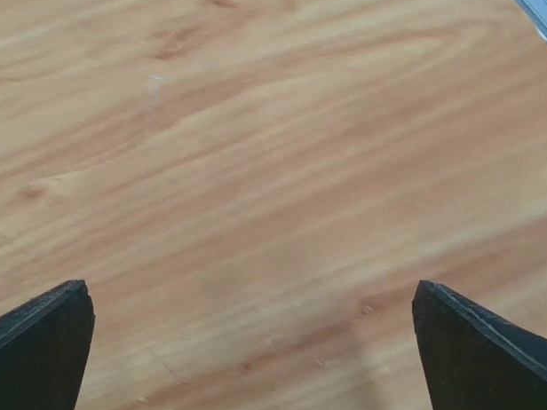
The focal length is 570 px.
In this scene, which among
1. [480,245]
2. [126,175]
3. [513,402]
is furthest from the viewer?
[126,175]

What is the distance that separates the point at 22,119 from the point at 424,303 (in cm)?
22.2

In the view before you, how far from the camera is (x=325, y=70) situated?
0.947 ft

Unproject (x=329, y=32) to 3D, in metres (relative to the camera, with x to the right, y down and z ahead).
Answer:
(0.029, -0.088, 0.300)

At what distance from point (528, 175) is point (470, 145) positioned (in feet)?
0.093

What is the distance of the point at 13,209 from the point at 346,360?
0.532ft

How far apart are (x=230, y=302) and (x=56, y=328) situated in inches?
4.61

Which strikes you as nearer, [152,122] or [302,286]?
[302,286]

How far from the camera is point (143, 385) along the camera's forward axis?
21.9cm

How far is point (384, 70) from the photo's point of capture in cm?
28.8

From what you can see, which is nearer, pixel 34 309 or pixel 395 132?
pixel 34 309

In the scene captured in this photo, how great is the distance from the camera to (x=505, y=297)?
23.2cm

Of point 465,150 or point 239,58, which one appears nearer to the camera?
point 465,150

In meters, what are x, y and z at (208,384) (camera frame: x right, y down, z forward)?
(-0.025, 0.070, 0.219)

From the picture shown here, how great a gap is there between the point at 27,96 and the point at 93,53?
0.133 ft

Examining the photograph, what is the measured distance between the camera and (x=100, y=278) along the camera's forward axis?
0.241 m

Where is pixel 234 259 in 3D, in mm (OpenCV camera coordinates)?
(-17, 23, 243)

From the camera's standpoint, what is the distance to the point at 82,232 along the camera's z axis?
251mm

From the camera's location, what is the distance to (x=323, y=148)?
10.53 inches

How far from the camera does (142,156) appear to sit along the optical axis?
26.8cm

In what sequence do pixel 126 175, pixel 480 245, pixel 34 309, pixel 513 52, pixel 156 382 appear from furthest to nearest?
pixel 513 52 → pixel 126 175 → pixel 480 245 → pixel 156 382 → pixel 34 309

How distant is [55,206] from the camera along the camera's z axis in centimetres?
25.7

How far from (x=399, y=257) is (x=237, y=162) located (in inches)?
3.31
